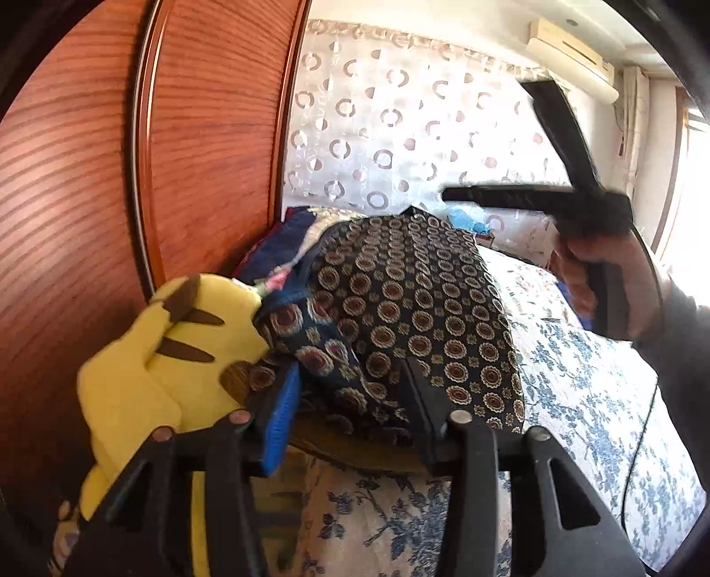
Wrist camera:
Distance to point column 306, row 214 exceeds distance to the yellow plush toy at column 177, row 355 by how much? Tell me briefly.
Something like 33.6 inches.

Point column 242, row 254 — depth? Tell me briefly.
Point column 242, row 254 sits about 34.2 inches away.

Am I right that point column 319, row 170 is closer to the camera than point column 131, row 217, or not? Return a boolean.
False

What distance separates point column 319, row 170 from the yellow plush toy at column 177, row 355? Tell me briefly.
Roughly 70.6 inches in a straight line.

